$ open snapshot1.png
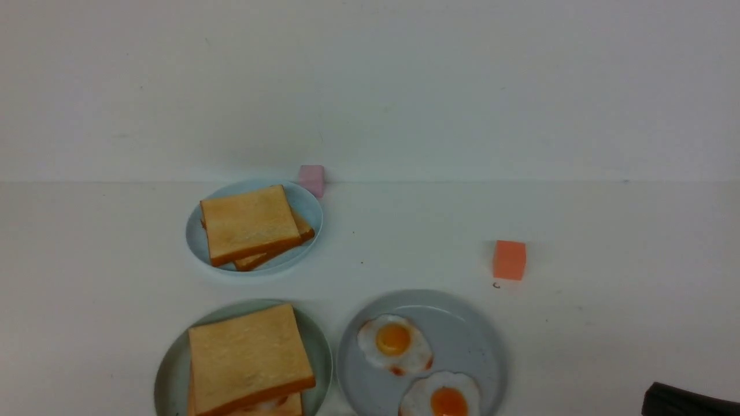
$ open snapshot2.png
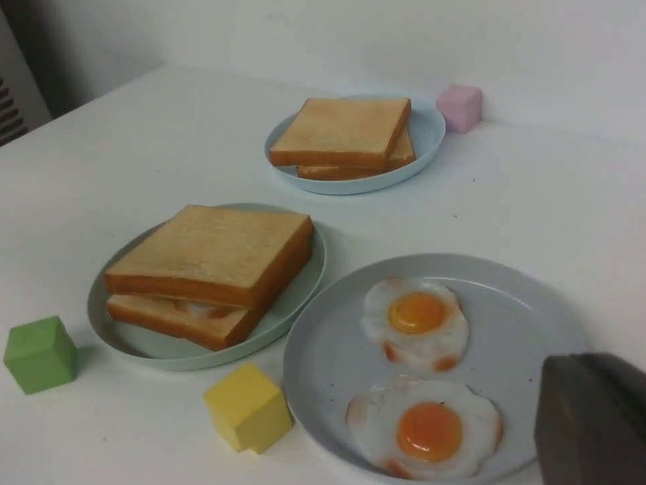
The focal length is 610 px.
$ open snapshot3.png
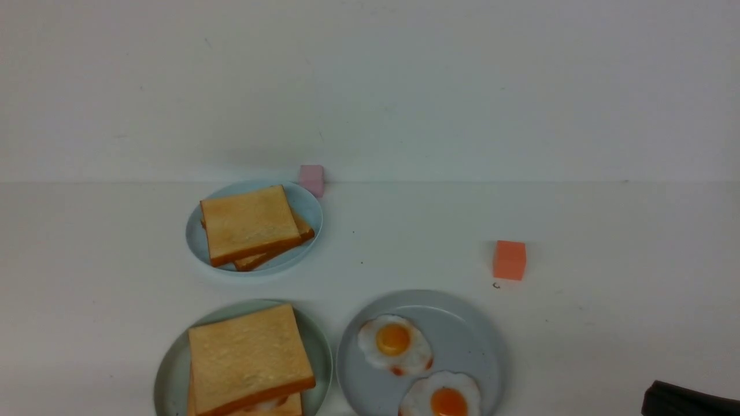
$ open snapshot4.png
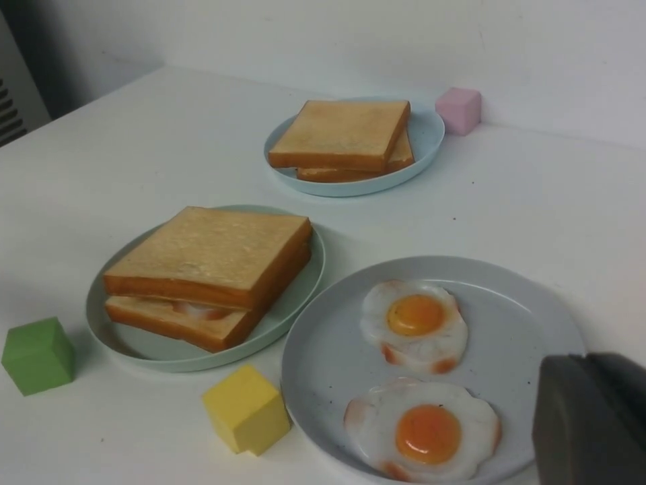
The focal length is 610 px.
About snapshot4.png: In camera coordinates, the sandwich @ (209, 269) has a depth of 17 in.
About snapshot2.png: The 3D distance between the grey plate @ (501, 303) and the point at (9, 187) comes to 22 in.
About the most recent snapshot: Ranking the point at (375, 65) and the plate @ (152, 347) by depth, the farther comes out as the point at (375, 65).
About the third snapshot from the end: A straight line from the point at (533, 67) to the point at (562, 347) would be 13 in long.
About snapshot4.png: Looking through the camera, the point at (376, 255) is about 20 in away.
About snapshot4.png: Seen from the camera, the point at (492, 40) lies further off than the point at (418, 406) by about 9 in.
